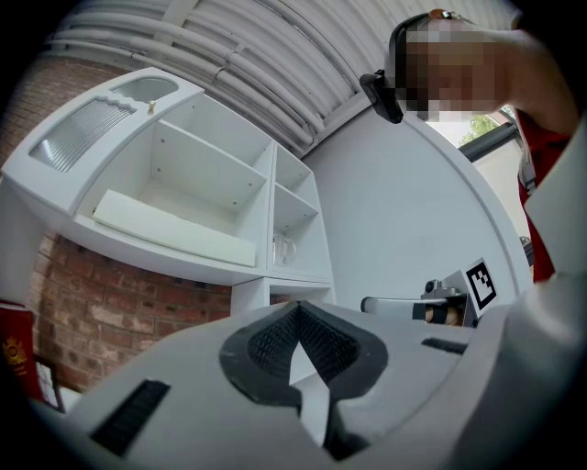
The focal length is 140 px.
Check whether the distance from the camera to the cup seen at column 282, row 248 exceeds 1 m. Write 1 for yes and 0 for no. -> 0
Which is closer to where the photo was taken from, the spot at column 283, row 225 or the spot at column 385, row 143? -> the spot at column 283, row 225
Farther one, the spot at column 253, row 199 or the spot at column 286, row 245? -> the spot at column 286, row 245
